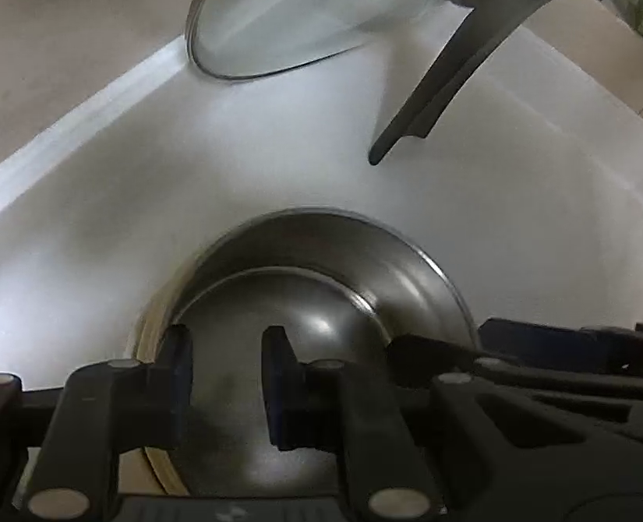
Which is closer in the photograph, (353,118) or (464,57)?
(464,57)

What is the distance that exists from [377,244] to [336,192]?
15.4cm

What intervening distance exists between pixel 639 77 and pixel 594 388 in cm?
39.7

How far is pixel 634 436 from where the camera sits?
0.103 m

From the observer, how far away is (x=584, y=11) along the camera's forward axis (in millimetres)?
409

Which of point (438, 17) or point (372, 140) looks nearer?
point (372, 140)

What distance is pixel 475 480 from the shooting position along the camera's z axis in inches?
2.98

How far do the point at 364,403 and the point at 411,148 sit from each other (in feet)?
1.064

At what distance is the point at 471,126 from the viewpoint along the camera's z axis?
437 millimetres

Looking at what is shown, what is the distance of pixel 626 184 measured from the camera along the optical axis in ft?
1.574

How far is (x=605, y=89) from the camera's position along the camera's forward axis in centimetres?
44.3

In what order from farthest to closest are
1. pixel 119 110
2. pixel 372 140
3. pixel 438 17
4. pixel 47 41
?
pixel 438 17 > pixel 372 140 > pixel 119 110 > pixel 47 41

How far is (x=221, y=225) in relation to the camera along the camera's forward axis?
306mm

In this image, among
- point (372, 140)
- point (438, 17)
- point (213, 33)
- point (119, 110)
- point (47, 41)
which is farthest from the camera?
point (438, 17)

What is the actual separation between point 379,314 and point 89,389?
141mm

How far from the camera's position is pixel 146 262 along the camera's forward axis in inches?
10.91

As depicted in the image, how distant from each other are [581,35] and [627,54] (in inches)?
1.68

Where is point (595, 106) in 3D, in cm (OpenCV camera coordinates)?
(24.1, -12.4, 45.2)

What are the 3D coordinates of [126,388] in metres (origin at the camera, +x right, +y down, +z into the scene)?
(-0.034, 0.023, 0.098)

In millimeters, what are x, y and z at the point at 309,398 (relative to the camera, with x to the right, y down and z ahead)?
(-2, 26, 106)

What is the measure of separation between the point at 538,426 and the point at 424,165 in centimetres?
32.1

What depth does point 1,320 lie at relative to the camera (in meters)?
0.231

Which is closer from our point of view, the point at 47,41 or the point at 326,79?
the point at 47,41
